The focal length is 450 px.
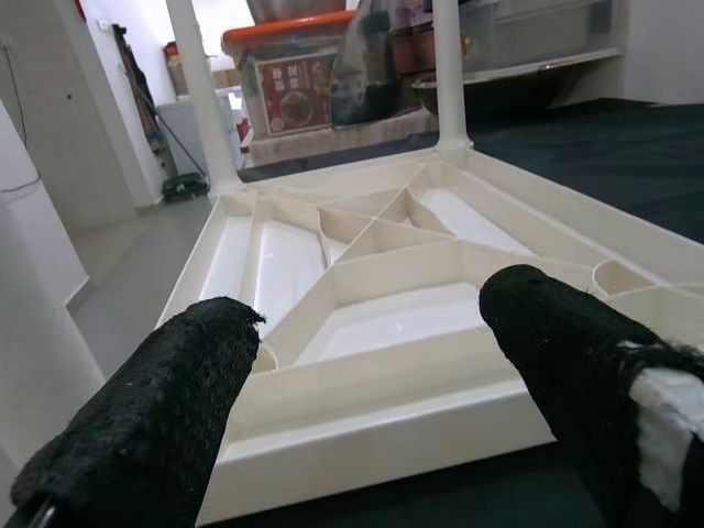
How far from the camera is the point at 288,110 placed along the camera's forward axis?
1163mm

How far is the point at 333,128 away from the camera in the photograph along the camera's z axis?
45.94 inches

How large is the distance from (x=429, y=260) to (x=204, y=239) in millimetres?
226

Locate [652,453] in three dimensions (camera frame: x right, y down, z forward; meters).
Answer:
(0.041, 0.026, 0.061)

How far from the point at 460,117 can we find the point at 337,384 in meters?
0.53

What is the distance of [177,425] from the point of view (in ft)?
0.21

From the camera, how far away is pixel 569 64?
848mm

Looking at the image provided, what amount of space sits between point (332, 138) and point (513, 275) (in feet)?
3.69

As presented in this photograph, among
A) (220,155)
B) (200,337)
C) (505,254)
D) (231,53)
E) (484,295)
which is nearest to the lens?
(200,337)

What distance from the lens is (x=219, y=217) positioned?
0.50 metres

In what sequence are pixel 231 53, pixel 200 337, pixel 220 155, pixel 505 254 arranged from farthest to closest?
pixel 231 53, pixel 220 155, pixel 505 254, pixel 200 337

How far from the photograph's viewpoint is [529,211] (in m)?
0.36

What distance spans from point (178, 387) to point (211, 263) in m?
0.35

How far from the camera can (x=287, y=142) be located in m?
1.16

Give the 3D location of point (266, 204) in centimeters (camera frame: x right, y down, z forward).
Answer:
(-10.1, -6.7, 51.2)

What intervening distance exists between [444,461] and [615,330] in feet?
0.47

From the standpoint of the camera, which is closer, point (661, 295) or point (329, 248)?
point (661, 295)

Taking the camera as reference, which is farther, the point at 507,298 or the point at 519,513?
the point at 519,513

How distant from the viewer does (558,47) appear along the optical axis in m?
0.87

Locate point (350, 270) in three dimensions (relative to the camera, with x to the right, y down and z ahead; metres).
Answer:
(-0.003, 0.005, 0.306)

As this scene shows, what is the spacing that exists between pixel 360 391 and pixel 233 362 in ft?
0.40

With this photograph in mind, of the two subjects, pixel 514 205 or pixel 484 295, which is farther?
pixel 514 205

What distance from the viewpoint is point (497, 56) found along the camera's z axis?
86.0 cm
